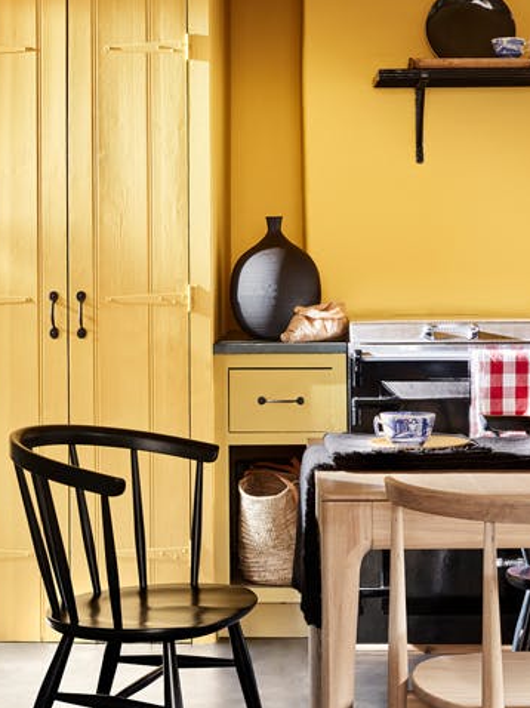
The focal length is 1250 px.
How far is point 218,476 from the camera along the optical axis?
427 centimetres

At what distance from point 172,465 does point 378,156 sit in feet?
4.62

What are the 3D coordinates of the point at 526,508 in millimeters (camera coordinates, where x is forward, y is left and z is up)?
(1952, -403, -239)

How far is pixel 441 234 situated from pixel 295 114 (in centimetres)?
76

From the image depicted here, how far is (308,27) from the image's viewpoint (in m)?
4.65

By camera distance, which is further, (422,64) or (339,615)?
(422,64)

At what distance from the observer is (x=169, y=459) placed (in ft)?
13.8

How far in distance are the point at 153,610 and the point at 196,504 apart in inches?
12.8

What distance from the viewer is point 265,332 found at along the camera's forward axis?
4330 millimetres

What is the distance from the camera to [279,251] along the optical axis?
171 inches

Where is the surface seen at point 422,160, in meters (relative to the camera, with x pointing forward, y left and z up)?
(4.67, -0.59, 0.72)

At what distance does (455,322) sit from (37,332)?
1422 mm

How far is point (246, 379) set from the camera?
4237 millimetres

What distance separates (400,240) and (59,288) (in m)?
1.31

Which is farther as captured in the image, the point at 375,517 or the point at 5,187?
the point at 5,187

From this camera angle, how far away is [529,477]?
2517mm

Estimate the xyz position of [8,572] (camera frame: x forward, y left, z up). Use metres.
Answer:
(4.24, 0.87, -0.74)

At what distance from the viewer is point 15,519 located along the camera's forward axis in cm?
422

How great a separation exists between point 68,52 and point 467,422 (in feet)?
5.94

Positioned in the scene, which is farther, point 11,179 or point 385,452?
point 11,179

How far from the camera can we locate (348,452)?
2668mm
